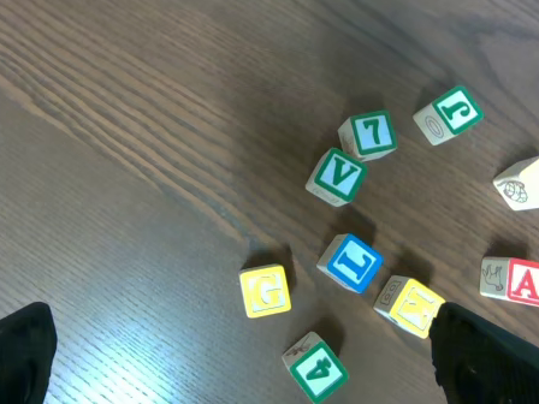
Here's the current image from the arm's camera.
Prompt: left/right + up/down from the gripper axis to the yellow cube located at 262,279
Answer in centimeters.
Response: The alignment correction needed for the yellow cube located at 262,279 in the gripper's own frame is 1.6 cm to the right and 9.8 cm down.

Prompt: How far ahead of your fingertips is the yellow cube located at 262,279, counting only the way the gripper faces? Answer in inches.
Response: 5.4 in from the fingertips.

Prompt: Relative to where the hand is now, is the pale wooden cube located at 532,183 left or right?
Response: right

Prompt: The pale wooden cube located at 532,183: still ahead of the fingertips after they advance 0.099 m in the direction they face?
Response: Yes

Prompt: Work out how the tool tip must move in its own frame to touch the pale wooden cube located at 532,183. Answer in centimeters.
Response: It's 21.2 cm to the right, 4.8 cm down and 18.3 cm forward.

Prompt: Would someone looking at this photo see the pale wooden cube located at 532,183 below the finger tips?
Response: No.

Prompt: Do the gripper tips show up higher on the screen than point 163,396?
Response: Yes.

